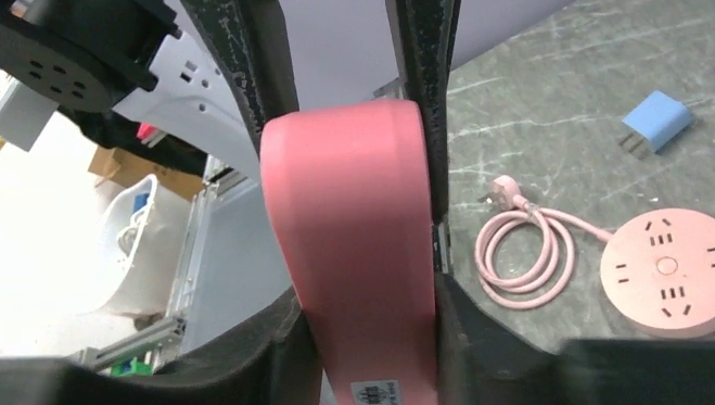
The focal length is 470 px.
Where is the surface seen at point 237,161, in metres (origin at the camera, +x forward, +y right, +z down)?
(0.408, -0.100, -0.034)

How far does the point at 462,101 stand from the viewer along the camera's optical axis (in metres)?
0.63

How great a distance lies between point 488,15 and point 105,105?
49.4cm

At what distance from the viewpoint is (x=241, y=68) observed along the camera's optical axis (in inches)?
4.15

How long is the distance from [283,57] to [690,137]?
0.42m

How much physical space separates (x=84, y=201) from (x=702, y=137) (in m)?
2.83

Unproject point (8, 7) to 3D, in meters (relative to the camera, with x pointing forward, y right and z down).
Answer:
(0.292, -0.198, -0.111)

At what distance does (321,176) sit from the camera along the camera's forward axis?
8.8 centimetres

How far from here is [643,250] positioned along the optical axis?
357 mm

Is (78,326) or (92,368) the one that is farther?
(78,326)

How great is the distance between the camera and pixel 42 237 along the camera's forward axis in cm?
242.4

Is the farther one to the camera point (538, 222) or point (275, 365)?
point (538, 222)

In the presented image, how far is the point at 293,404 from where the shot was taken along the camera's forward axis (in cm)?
9.2

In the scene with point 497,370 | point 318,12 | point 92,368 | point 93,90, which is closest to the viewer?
point 497,370

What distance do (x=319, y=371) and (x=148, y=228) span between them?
1125 mm

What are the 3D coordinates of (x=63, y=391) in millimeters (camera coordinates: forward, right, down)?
(36, -22, 14)

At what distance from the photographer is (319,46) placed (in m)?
0.70

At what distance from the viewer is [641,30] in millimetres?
493

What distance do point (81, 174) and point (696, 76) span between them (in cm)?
293.5

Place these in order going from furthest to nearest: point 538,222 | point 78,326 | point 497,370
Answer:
point 78,326 → point 538,222 → point 497,370

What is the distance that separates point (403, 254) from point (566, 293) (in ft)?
1.23

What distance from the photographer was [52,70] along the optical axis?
312 millimetres

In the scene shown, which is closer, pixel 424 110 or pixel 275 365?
pixel 275 365
